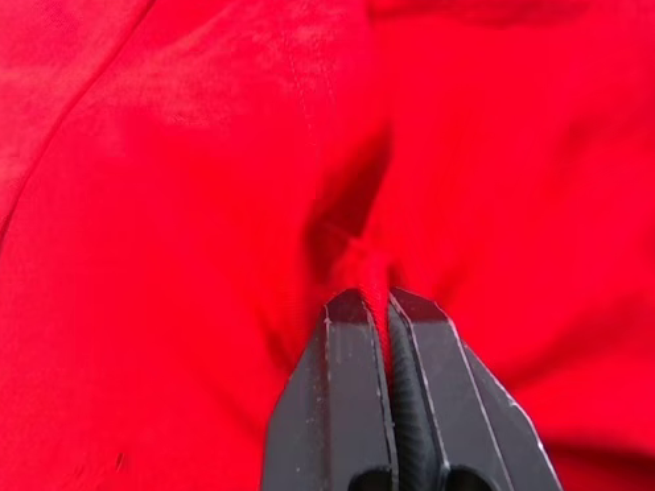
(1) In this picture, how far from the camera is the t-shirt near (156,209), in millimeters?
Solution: about 108 mm
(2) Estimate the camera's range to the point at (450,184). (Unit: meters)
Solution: about 0.112 m
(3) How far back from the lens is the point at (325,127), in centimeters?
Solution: about 10.7 cm
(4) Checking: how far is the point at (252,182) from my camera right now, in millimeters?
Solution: about 105 mm
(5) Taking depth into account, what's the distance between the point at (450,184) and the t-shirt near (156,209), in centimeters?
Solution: about 6.2 cm
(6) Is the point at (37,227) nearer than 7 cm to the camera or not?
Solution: nope
